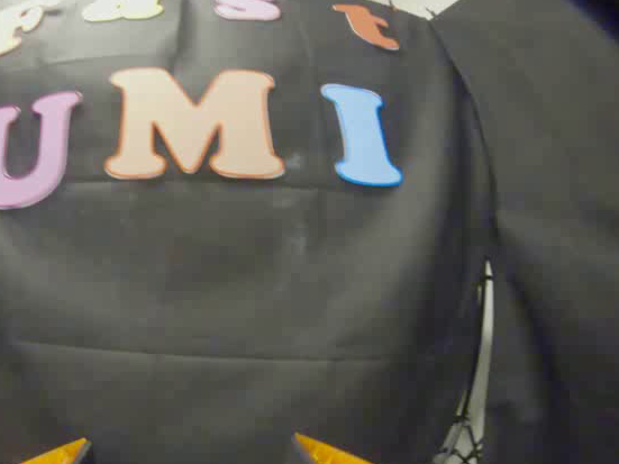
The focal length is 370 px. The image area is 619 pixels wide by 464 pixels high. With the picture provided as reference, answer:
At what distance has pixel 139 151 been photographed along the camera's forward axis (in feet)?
2.075

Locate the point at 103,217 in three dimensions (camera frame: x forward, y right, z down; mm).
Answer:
(600, -368, -44)

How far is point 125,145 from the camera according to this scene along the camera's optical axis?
628 millimetres

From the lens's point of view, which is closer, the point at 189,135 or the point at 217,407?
the point at 217,407

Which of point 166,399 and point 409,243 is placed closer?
point 166,399

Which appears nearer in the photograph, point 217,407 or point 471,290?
point 217,407

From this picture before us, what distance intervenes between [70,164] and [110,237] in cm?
19.8

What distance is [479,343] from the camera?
82.7cm

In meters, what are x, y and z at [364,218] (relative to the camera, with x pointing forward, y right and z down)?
(0.721, 0.109, -0.033)

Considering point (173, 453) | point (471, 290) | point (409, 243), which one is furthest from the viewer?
point (471, 290)

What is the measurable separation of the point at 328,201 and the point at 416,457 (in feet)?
2.256

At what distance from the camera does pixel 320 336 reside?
64.4 centimetres

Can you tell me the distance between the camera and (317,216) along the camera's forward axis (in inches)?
27.50

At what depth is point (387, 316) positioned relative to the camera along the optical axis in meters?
0.687

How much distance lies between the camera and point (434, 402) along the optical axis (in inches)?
28.43

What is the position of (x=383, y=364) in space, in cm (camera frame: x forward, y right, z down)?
(67.0, 15.8, 28.1)

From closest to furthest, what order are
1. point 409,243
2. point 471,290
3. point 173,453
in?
1. point 173,453
2. point 409,243
3. point 471,290

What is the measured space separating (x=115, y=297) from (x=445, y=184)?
0.733 m

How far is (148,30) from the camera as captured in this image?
2.307ft

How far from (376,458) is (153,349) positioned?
0.547 m

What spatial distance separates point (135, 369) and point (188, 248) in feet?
0.879

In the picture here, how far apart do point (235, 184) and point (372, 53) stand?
22.40 inches

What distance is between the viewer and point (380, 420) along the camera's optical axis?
0.656m
